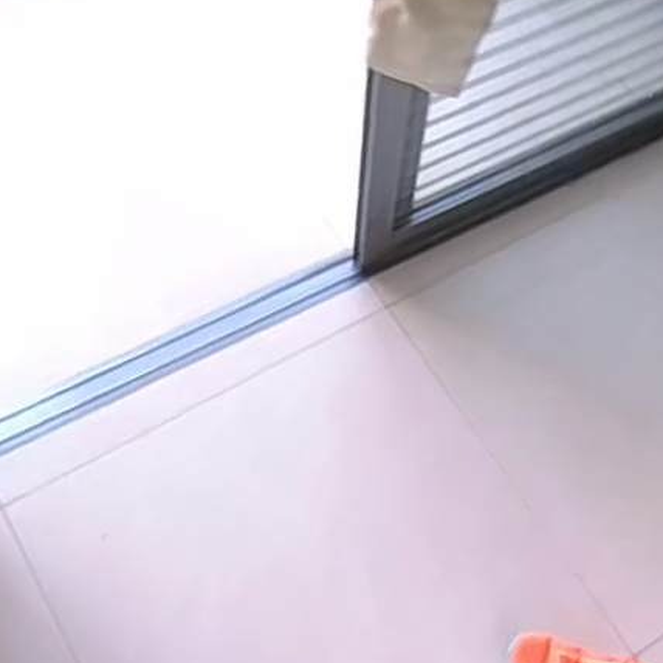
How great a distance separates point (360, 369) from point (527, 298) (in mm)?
328

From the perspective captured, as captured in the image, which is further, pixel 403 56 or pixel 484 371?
pixel 484 371

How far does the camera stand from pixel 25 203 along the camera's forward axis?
276.3 centimetres

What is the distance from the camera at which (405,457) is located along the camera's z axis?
5.031ft

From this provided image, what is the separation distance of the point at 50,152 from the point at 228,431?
56.84 inches

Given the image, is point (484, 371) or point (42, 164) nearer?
point (484, 371)

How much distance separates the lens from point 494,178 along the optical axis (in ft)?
5.942

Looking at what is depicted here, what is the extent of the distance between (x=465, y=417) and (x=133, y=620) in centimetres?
65.1

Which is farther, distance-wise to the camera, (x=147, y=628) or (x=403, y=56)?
(x=147, y=628)

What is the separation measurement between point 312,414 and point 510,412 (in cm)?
35.2

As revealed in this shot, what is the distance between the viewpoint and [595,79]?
1.768 meters

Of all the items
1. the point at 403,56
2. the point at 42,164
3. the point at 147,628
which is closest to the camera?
the point at 403,56

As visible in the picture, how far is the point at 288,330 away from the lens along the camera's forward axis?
5.601 ft

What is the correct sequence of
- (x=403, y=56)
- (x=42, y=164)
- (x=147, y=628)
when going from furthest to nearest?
(x=42, y=164)
(x=147, y=628)
(x=403, y=56)

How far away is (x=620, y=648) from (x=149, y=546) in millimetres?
807

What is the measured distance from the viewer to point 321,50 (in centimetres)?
283.3

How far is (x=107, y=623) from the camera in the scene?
1480 millimetres

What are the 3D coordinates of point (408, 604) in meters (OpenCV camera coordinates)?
(0.130, 0.459, 1.459)

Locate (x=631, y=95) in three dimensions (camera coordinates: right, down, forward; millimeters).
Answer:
(623, -486, 1837)

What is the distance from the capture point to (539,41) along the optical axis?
5.383ft

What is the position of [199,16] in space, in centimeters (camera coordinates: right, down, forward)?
(-37.2, -90.1, 267.3)

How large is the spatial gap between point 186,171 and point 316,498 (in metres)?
1.631

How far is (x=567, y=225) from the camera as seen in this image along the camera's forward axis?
1.694 m
